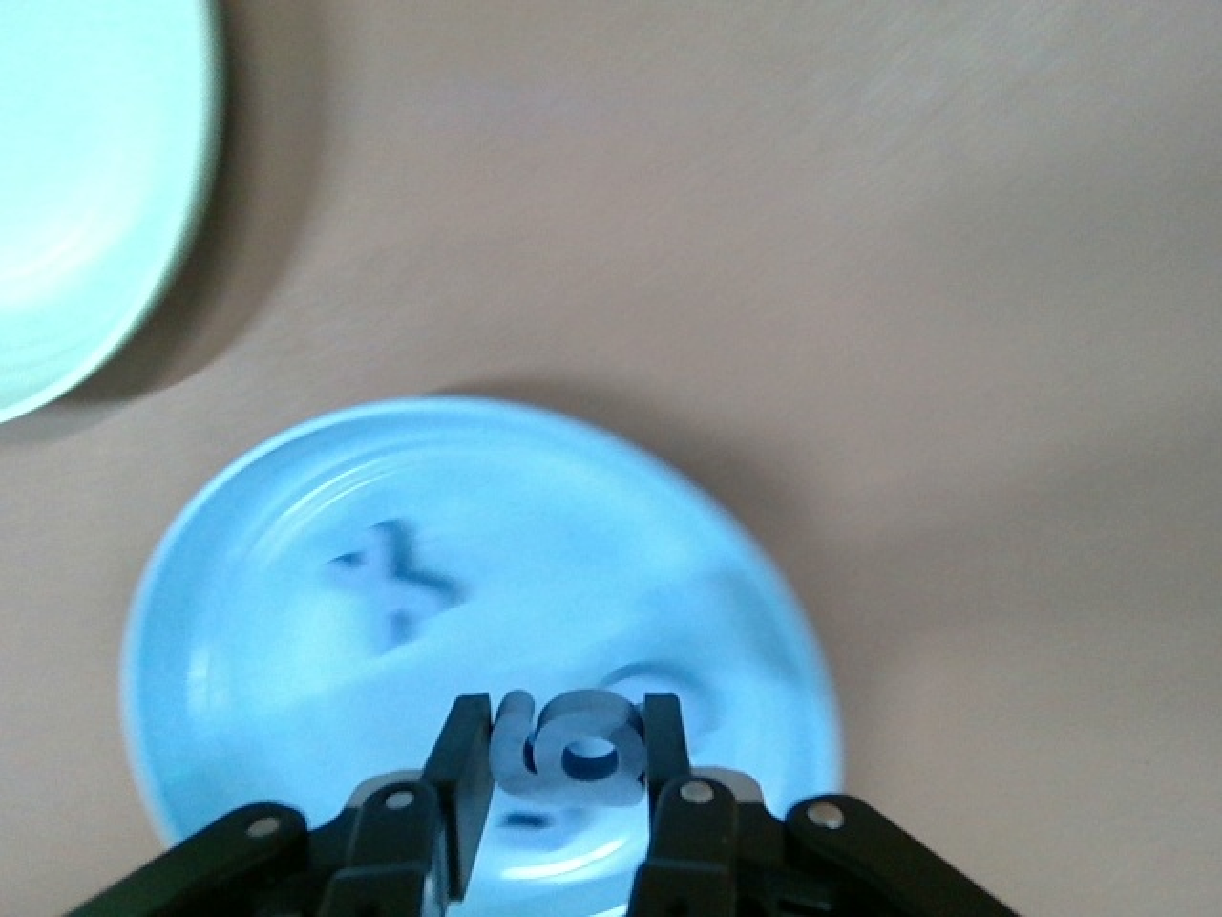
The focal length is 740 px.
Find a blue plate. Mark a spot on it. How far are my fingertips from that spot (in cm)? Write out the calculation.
Where the fingertips would meet: at (566, 730), depth ≈ 16.4 cm
Blue plate: at (405, 554), depth ≈ 21.2 cm
Forward = object depth - fingertip depth = 21.2 - 16.4 = 4.8 cm
Right of the fingertips ≈ -4.9 cm
Down from the fingertips ≈ -3.3 cm
Straight-line distance = sqrt(forward^2 + right^2 + down^2) = sqrt(4.8^2 + (-4.9)^2 + (-3.3)^2) = 7.6 cm
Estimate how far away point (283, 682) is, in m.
0.23
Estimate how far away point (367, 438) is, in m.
0.20
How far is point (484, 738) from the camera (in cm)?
14.6
